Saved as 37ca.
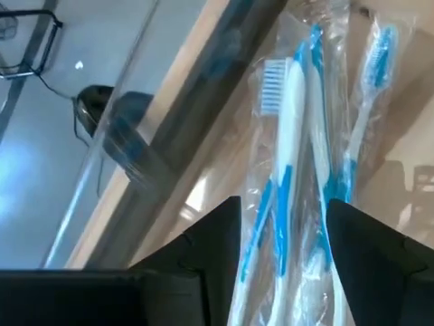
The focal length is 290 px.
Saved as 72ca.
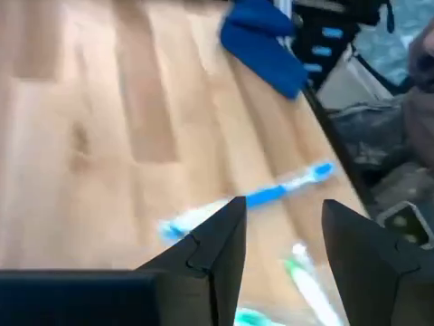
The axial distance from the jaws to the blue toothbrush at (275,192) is 0.164 m.
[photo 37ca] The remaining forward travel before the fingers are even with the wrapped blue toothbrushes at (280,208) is 0.042 m.
